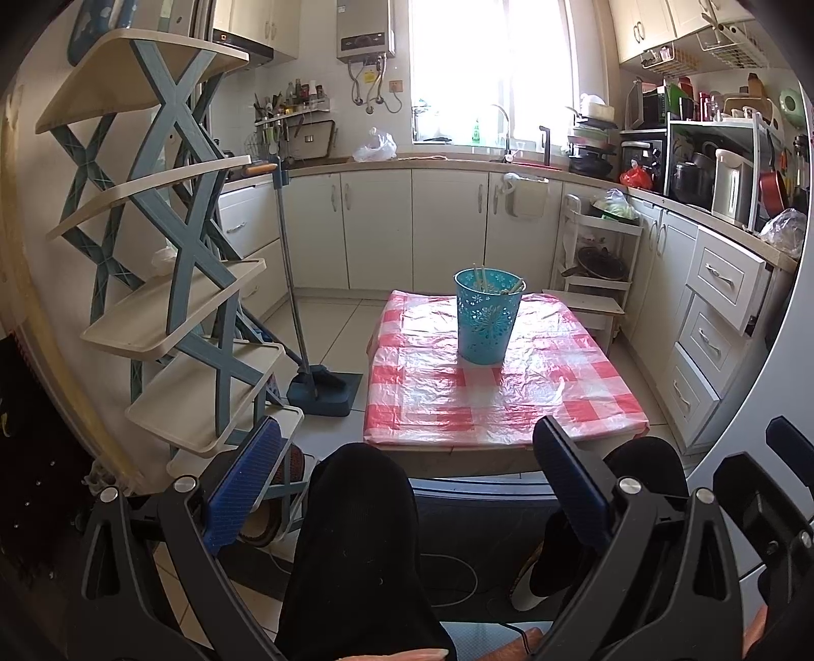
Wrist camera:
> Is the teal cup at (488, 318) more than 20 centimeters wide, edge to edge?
No.
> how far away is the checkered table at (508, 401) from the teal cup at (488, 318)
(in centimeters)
Roughly 15 centimeters.
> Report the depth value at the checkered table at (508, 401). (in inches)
Roughly 20 inches.
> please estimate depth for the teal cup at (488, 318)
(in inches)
Roughly 20 inches.
